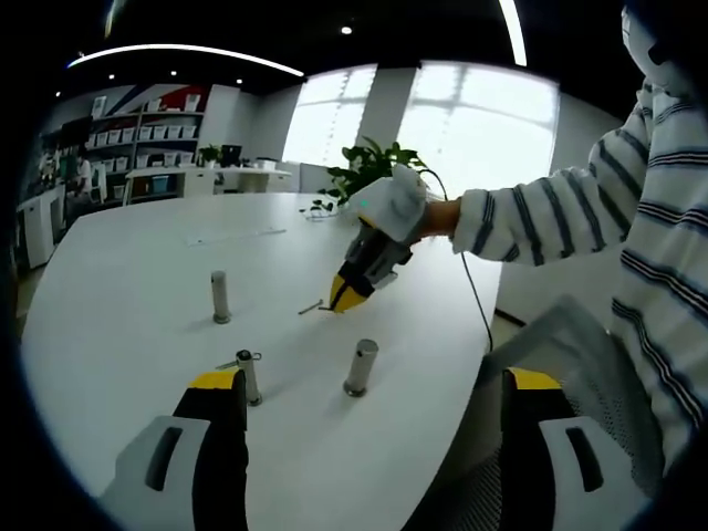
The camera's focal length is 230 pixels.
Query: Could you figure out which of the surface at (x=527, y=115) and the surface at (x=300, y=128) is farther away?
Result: surface at (x=300, y=128)
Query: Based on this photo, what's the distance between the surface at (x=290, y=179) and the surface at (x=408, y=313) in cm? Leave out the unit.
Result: 335
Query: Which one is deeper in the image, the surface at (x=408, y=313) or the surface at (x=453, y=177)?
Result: surface at (x=453, y=177)
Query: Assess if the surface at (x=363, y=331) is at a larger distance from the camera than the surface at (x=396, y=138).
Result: nope
